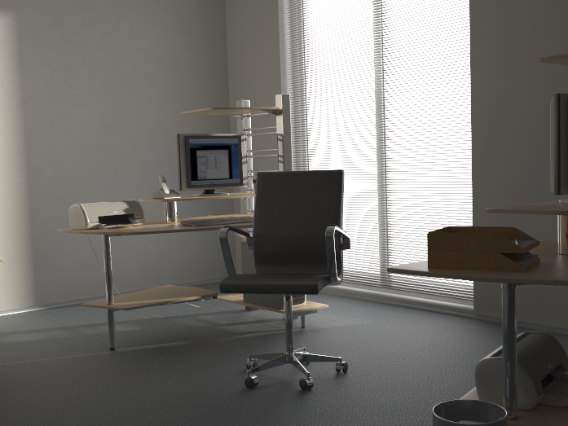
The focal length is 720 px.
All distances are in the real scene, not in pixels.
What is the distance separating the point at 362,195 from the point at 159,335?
208 centimetres

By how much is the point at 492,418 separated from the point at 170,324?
3294 mm

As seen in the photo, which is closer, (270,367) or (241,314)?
(270,367)

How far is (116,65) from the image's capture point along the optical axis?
20.4 feet

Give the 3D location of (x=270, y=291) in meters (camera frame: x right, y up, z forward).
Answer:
(-0.06, -0.37, 3.37)

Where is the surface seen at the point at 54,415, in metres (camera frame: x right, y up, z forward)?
(-1.03, -0.91, 3.25)

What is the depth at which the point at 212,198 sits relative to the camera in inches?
186

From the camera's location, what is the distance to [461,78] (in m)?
4.88

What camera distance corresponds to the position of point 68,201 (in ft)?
19.6

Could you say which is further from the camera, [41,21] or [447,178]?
[41,21]

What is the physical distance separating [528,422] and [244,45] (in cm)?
514

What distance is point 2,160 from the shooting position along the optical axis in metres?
5.65

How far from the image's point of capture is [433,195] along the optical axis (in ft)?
17.4

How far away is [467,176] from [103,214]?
241 cm

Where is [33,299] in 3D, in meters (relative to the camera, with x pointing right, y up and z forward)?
(-1.99, -0.69, 5.82)

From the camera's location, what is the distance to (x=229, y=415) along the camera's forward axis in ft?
10.3

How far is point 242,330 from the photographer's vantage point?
4.78 meters

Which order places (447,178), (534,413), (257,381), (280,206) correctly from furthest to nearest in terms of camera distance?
(447,178), (280,206), (257,381), (534,413)

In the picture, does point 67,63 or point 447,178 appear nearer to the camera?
point 447,178

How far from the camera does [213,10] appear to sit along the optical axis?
6795 mm

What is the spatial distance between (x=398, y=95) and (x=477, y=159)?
0.90 metres

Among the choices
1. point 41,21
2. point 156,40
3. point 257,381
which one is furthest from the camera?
point 156,40

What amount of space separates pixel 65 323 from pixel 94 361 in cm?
118
